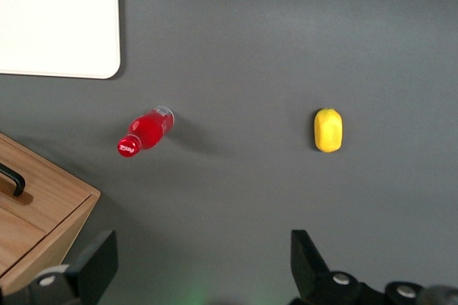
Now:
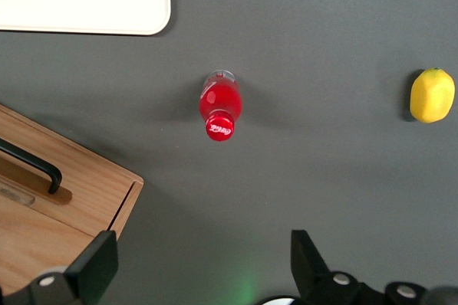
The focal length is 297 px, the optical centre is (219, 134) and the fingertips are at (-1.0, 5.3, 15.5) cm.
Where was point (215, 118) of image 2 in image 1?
[125, 140]
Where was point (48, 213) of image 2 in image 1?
[9, 209]
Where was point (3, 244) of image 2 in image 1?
out of view
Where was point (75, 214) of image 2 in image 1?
[31, 213]
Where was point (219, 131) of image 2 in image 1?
[126, 150]
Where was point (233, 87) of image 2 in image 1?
[159, 119]
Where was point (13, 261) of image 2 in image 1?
out of view
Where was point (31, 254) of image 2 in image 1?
out of view
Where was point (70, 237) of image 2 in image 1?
[22, 228]
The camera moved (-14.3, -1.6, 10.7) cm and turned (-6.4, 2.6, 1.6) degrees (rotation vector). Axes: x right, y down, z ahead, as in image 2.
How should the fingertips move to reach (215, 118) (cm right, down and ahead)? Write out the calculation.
Same point in image 1: (125, 140)
Lens distortion: small
With the camera's turn undone = (125, 140) rotated by (6.4, -2.6, -1.6) degrees = (109, 109)
Disparity in x = 109 - 215 = -106 px
Pixels from centre = 109 - 219 = -110 px
Depth = (focal length · move right - pixels from centre · move ahead) / disparity = (297 · (-14.3) - (-110) · 10.7) / (-106) = (-4247.1 - (-1177)) / (-106) = -3070.1 / (-106) = 29.0 cm
Right of the camera = (x - centre x) · depth / focal length = (215 - 219) · 29.0 / 297 = -0.4 cm
Down from the camera = (y - centre y) · depth / focal length = (118 - 134) · 29.0 / 297 = -1.6 cm
Offset = (right, down, depth) - fingertips = (-0.4, -1.6, 29.0) - (-1.0, 5.3, 15.5) = (0.6, -6.9, 13.5) cm
If I closed now, would that point be between the fingertips? no
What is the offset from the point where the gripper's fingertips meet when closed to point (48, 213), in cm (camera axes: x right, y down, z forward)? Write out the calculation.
Same point in image 1: (9, 209)
Lens distortion: small
With the camera's turn undone = (9, 209) rotated by (6.4, -2.6, -1.6) degrees = (-5, 182)
Disparity in x = -5 - 48 = -53 px
Pixels from centre = -5 - 219 = -224 px
Depth = (focal length · move right - pixels from centre · move ahead) / disparity = (297 · (-14.3) - (-224) · 10.7) / (-53) = (-4247.1 - (-2396.8)) / (-53) = -1850.3 / (-53) = 34.9 cm
Right of the camera ≈ -20.3 cm
Down from the camera ≈ 9.4 cm
Offset = (right, down, depth) - fingertips = (-20.3, 9.4, 34.9) - (-1.0, 5.3, 15.5) = (-19.3, 4.1, 19.4) cm
If I closed now, would that point be between the fingertips? no
